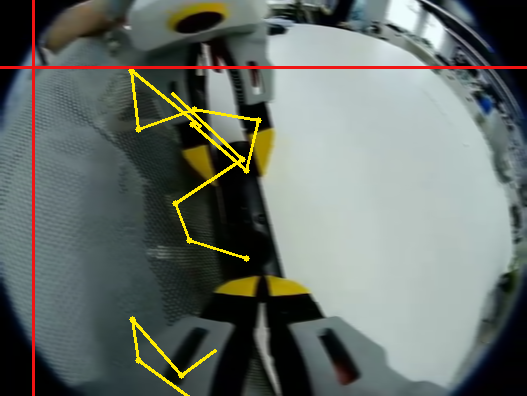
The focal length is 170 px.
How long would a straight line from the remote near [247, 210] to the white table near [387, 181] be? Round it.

16 centimetres

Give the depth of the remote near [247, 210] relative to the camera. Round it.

14 centimetres

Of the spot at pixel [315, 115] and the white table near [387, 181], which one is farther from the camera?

the spot at pixel [315, 115]

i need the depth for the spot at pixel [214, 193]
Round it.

17 centimetres

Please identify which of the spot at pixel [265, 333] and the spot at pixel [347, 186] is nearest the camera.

the spot at pixel [265, 333]

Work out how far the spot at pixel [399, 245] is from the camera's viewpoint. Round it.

14 centimetres

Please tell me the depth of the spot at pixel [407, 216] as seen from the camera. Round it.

15 centimetres

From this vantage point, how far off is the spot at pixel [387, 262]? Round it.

13 centimetres

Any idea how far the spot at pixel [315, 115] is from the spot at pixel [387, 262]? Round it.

20 centimetres

